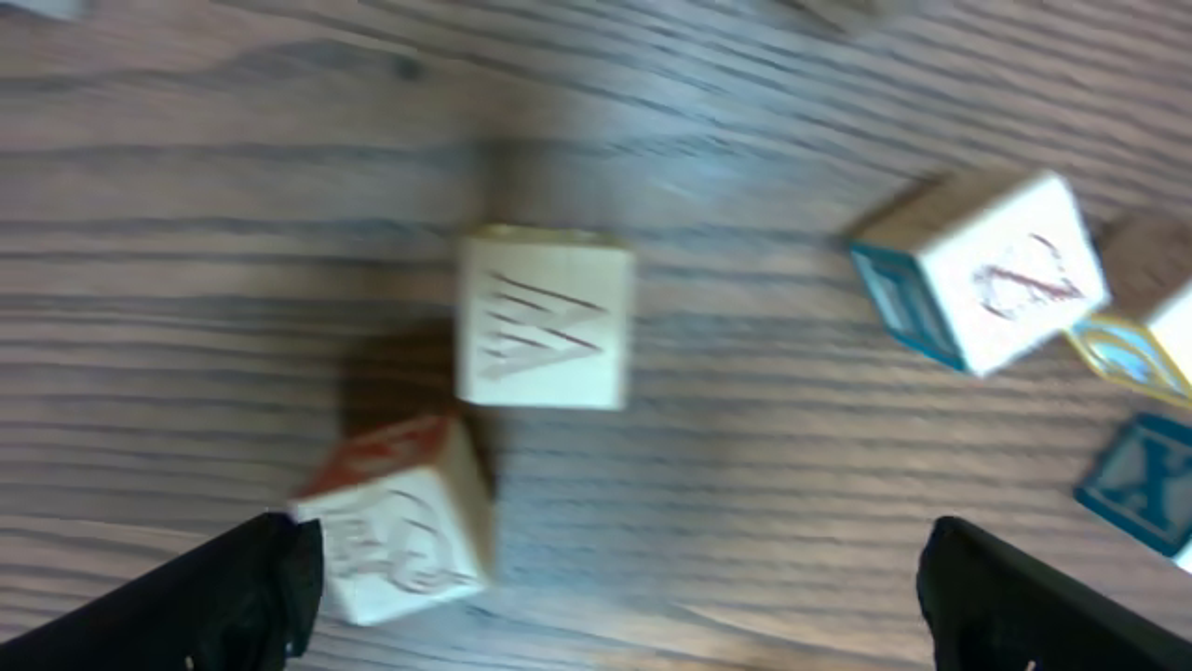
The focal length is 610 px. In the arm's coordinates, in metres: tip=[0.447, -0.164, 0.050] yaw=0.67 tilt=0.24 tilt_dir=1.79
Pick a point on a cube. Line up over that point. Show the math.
Cube: at (975, 260)
Where the gripper would land: (571, 422)
Error right in the picture ≈ 0.074 m
Error up in the picture ≈ 0.043 m
Picture right, in the arm's axes = (cos(yaw), sin(yaw)) = (cos(0.67), sin(0.67)) = (0.784, 0.621)
Picture up, in the arm's axes = (-sin(yaw), cos(yaw)) = (-0.621, 0.784)
Move = error right * picture right + error up * picture up = 0.074 * (0.784, 0.621) + 0.043 * (-0.621, 0.784) = (0.031, 0.080) m
Target = tip + move = (0.447, -0.164) + (0.031, 0.080) = (0.478, -0.084) m
Length of the move = sqrt(0.031^2 + 0.080^2) = 0.086 m
Already lined up (within 0.02 m)? 0.086 >= 0.02, so no
